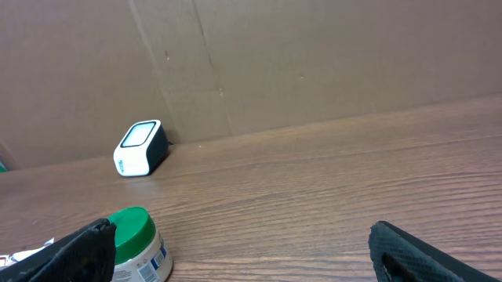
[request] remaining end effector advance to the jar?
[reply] about 12.3 cm
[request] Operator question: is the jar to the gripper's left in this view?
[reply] yep
